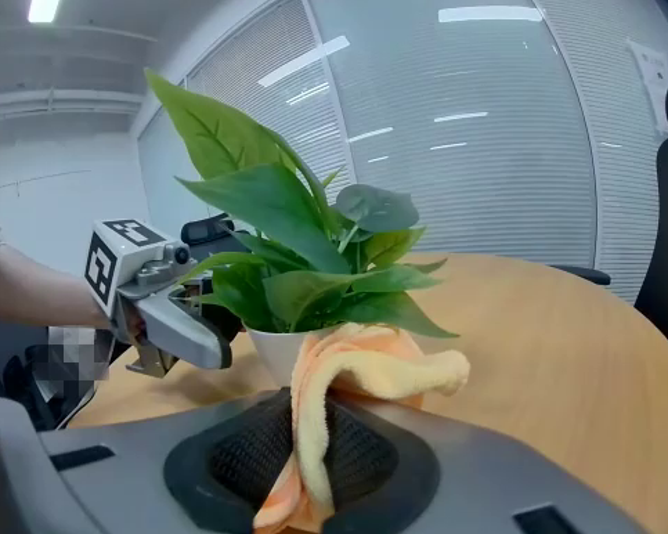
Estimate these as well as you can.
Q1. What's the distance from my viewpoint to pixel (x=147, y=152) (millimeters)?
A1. 1570

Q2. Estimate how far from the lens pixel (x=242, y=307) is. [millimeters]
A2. 152

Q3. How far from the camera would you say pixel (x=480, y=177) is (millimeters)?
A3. 764

